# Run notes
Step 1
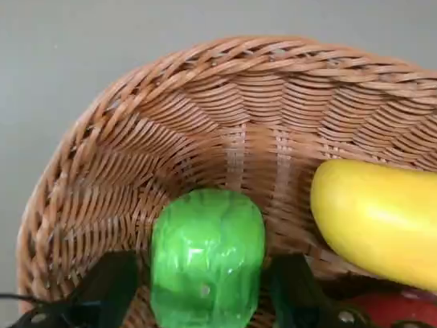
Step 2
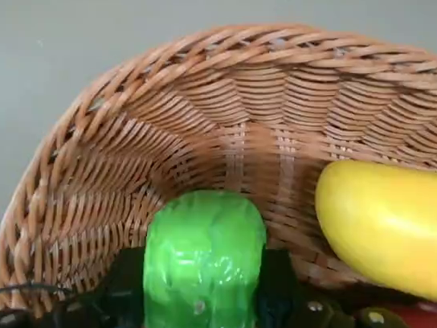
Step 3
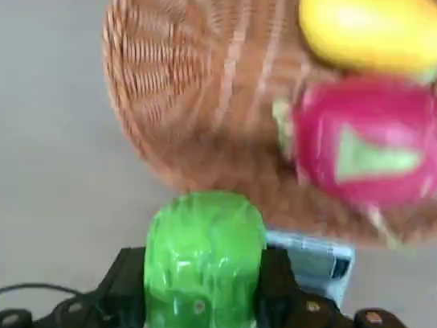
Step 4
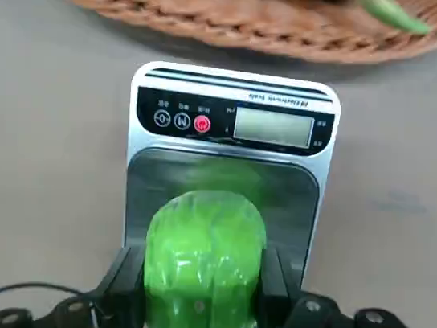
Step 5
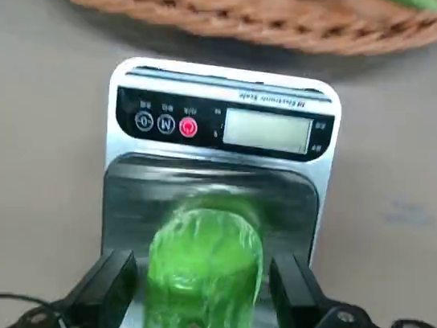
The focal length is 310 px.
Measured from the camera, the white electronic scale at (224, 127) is 198 millimeters away.
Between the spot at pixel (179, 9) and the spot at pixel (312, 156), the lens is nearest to the spot at pixel (179, 9).
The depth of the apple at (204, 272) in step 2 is 112 millimeters.
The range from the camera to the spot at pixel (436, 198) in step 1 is 151 millimeters.
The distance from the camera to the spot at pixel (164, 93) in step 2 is 141 millimeters.
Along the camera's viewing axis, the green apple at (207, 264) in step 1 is 131 millimeters out.
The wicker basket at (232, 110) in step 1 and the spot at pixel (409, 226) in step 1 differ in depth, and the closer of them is the spot at pixel (409, 226) in step 1.
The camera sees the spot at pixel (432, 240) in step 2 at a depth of 133 millimeters.
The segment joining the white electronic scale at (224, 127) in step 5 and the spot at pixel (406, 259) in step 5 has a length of 169 millimeters.
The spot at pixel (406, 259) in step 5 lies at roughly 228 millimeters from the camera.
